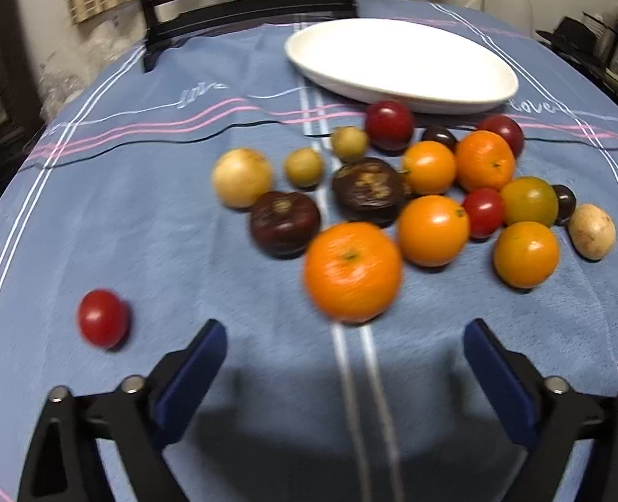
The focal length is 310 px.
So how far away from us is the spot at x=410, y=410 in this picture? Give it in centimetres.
11.4
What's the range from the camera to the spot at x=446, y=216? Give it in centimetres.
13.4
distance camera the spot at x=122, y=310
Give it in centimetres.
14.1
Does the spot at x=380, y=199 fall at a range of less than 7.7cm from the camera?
No.
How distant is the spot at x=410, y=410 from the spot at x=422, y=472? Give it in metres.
0.030
